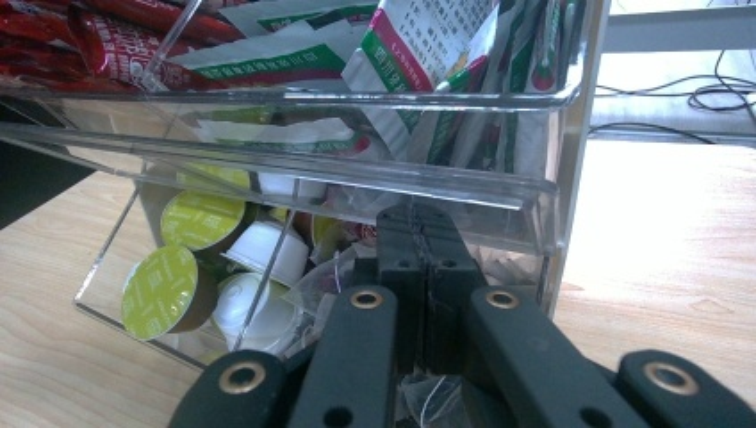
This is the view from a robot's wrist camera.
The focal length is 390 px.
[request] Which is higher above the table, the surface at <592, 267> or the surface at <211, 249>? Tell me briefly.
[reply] Of the surface at <592, 267> and the surface at <211, 249>, the surface at <211, 249> is higher.
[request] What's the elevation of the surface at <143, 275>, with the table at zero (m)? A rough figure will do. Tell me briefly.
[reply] The surface at <143, 275> is 0.09 meters above the table.
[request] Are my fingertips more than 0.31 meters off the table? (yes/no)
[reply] no
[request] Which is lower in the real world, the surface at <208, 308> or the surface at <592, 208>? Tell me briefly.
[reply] The one that's lower is the surface at <592, 208>.
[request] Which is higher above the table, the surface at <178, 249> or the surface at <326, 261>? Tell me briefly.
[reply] Of the surface at <178, 249> and the surface at <326, 261>, the surface at <178, 249> is higher.
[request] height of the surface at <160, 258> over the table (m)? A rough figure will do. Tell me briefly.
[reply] Relative to the table, the height of the surface at <160, 258> is 0.10 meters.
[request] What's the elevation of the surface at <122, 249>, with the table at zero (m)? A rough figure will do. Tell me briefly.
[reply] Measured up from the table, the surface at <122, 249> is at 0.09 meters.
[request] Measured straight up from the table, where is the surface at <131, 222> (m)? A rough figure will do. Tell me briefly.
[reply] Measured up from the table, the surface at <131, 222> is at 0.10 meters.
